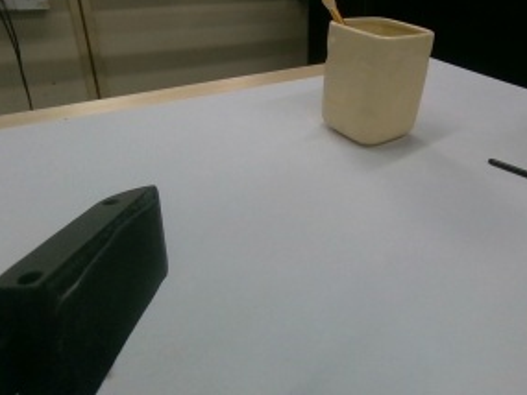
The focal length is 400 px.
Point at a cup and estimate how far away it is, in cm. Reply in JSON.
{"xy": [378, 47], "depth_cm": 35.3}
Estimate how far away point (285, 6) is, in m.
1.778
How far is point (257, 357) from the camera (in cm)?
19.8
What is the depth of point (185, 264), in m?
0.248
